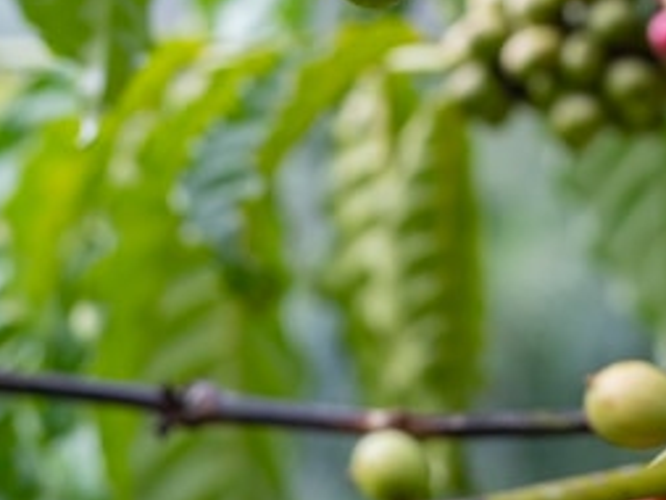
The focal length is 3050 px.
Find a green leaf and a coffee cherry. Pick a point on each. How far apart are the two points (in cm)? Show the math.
Green leaf: pixel (406, 246), depth ≈ 74.8 cm
Coffee cherry: pixel (635, 403), depth ≈ 39.5 cm
Difference across the image ≈ 5.5 cm
Depth difference = 74.8 - 39.5 = 35.3 cm
Total distance = √(difference across the image² + depth difference²) = √(5.5² + 35.3²) = 35.7 cm
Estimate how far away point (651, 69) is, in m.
0.676
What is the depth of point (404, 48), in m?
0.745
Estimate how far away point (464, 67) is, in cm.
70.9
